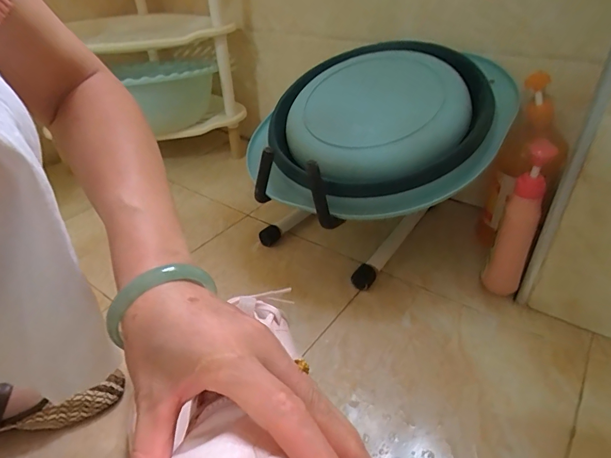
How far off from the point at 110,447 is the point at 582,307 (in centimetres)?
60.7

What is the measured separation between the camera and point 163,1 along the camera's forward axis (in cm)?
105.2

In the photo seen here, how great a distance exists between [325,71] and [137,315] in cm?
56.5

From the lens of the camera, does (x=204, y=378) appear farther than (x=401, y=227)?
No

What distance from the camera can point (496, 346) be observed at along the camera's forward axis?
51.4cm

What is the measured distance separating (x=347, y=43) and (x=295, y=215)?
371mm

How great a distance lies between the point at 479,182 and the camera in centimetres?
76.0

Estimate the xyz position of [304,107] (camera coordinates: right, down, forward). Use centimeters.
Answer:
(-0.2, -19.1, 61.4)

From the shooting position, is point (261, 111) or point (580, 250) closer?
point (580, 250)

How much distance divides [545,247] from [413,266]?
0.20 meters

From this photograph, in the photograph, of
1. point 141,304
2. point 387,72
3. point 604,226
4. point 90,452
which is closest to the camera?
point 141,304

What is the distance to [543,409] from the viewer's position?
44.2cm

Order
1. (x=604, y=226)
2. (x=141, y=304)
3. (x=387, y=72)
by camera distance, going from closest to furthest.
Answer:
(x=141, y=304) → (x=604, y=226) → (x=387, y=72)

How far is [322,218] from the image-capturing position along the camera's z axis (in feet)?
1.79

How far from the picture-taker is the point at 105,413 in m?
0.46

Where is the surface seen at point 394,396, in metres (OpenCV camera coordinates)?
(0.107, 0.201, 0.471)

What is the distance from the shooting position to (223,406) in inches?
8.08

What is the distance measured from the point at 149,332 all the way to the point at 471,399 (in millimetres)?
401

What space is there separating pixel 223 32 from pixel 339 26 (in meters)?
0.24

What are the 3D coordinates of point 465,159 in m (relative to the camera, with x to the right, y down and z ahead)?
(0.206, -0.089, 0.504)

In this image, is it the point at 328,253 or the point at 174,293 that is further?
the point at 328,253

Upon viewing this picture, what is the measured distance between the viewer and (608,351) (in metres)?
0.50

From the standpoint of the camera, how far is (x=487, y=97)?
1.853 ft
